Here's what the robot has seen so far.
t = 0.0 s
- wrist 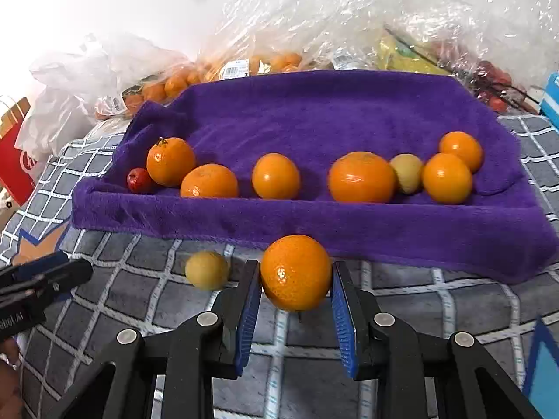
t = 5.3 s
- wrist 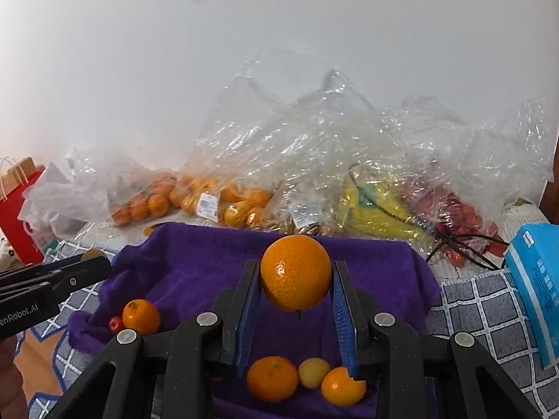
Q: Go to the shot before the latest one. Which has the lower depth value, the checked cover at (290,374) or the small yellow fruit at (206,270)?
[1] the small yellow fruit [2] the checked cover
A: [2] the checked cover
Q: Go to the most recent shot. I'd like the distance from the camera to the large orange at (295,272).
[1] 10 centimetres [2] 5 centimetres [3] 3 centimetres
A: [1] 10 centimetres
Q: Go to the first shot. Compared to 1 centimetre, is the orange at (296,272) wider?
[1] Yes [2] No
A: [1] Yes
